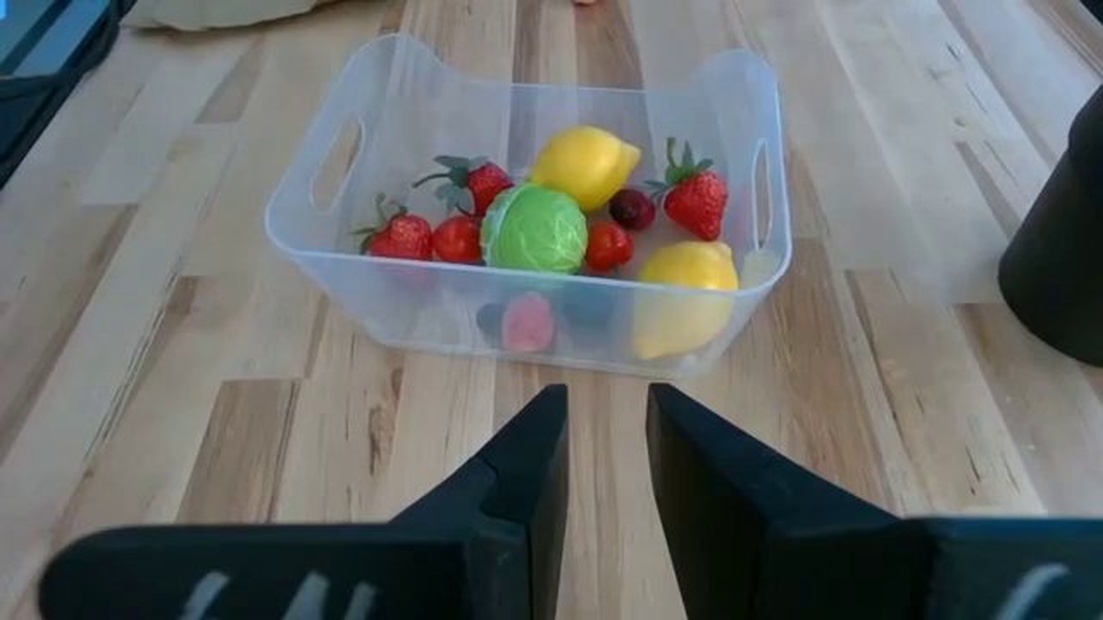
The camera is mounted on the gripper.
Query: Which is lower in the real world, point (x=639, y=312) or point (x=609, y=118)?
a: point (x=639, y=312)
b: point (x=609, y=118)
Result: b
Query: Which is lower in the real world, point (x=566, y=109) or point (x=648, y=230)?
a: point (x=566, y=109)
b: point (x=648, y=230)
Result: b
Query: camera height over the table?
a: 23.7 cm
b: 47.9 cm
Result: a
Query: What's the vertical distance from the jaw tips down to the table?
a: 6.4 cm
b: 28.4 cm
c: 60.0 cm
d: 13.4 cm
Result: d
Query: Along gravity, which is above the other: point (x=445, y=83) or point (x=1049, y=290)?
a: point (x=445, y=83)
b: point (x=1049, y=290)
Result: a
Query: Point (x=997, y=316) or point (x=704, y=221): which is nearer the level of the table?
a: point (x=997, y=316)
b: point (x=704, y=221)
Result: a
